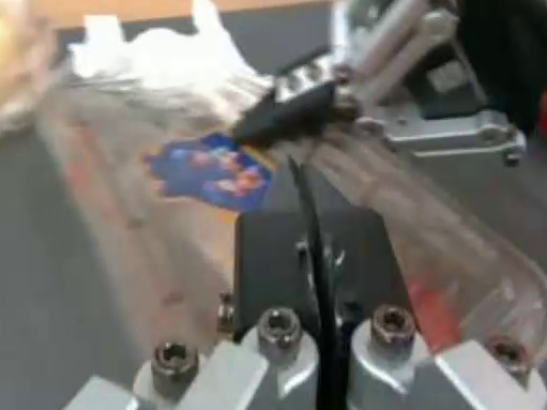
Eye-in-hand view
For the surface at (234, 67) versus the surface at (545, 80), the deeper object is the surface at (234, 67).
Along the camera's viewing axis, the surface at (336, 317) is 4.0 inches out.
In camera coordinates, the surface at (71, 120) has a depth of 11.1 inches.
Between the surface at (119, 66) and the surface at (344, 316), the lens is nearest to the surface at (344, 316).
